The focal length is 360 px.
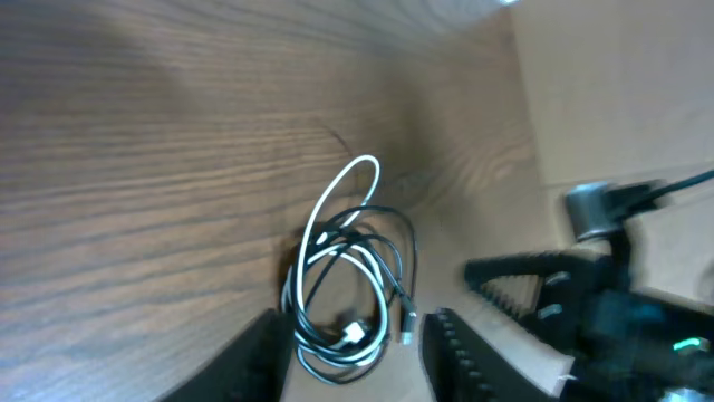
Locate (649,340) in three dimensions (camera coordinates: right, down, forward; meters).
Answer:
(0.171, 0.082, 0.212)

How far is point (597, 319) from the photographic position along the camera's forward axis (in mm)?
215

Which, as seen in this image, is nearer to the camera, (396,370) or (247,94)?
(247,94)

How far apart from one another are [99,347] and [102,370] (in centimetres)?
1.2

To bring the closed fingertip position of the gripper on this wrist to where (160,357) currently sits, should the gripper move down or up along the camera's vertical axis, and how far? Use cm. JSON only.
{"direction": "down", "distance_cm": 5.9}

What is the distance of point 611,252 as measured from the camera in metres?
0.23

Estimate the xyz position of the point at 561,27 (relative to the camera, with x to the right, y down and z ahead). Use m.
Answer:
(0.409, -0.353, 0.727)

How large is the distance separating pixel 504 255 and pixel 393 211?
308 millimetres

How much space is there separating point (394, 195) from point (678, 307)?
0.25 meters

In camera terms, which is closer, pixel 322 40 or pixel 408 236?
pixel 322 40

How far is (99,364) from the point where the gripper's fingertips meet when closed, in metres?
0.18

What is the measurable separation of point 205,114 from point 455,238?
0.35 meters

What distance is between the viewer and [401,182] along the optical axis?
41.1cm

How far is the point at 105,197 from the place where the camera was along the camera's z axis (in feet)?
0.67

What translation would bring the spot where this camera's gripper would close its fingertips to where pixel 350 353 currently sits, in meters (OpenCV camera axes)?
(-0.006, 0.091, 0.202)

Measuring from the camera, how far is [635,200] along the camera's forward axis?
252mm

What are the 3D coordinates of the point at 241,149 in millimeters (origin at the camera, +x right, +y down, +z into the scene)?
(-88, -39, 270)

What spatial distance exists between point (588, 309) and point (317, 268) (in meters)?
0.20

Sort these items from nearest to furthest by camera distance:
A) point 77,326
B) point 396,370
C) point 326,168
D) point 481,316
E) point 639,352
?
1. point 77,326
2. point 639,352
3. point 326,168
4. point 396,370
5. point 481,316

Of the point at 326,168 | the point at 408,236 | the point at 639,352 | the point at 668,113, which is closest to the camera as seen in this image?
the point at 639,352

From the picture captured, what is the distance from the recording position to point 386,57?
422 millimetres

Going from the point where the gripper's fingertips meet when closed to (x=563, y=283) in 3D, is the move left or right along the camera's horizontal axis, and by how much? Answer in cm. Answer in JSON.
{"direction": "right", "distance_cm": 13.0}

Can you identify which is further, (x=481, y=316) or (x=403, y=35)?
(x=481, y=316)

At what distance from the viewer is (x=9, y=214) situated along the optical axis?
173 mm

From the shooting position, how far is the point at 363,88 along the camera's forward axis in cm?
38.3

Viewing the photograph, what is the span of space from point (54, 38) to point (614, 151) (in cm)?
85.2

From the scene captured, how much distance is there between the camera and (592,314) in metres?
0.22
